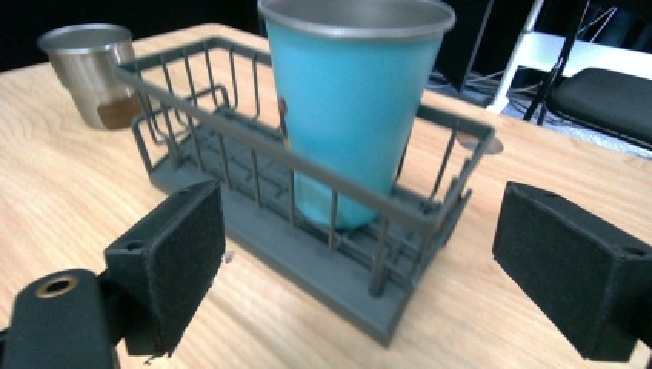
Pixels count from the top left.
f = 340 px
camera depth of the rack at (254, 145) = 7 in.
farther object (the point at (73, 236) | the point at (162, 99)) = The point at (73, 236).
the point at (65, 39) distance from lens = 13 in.
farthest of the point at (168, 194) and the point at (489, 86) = The point at (489, 86).
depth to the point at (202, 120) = 8 in.
